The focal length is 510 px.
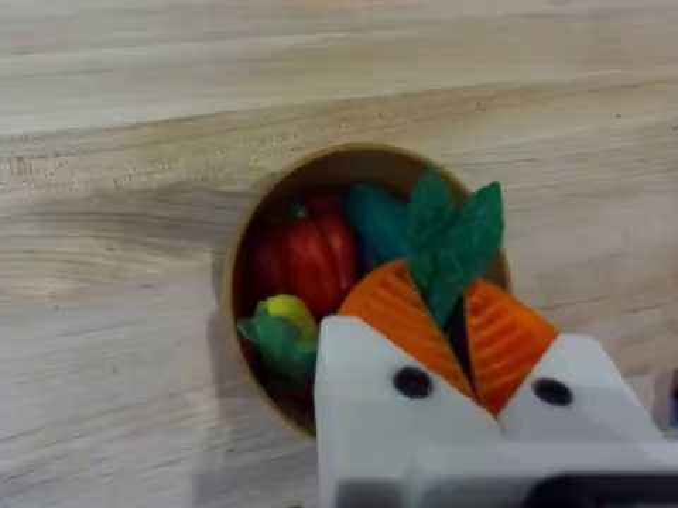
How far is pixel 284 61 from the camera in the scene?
0.333 m

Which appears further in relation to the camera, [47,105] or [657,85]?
[657,85]

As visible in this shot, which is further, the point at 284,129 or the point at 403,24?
the point at 403,24

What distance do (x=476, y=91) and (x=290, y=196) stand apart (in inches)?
7.42

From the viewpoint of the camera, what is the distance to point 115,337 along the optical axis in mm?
286

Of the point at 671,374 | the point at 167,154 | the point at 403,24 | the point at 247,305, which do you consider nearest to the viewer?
the point at 247,305

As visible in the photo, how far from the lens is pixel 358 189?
0.267 m

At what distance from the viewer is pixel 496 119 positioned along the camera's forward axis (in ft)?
1.239

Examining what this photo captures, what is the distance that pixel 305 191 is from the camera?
0.872 ft

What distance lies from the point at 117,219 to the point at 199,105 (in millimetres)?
86

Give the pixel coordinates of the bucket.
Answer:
(246, 271)

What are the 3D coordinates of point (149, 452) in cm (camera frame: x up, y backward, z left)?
(-11.4, -28.6, 10.9)

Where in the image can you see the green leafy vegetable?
(451, 242)

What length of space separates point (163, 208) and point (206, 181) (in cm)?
3.1

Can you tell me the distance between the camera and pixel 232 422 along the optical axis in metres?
0.302

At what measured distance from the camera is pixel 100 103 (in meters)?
0.295

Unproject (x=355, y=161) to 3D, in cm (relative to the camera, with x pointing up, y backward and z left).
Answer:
(4.4, -24.5, -0.7)

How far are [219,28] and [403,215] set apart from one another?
0.173 m

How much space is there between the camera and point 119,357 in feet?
0.938
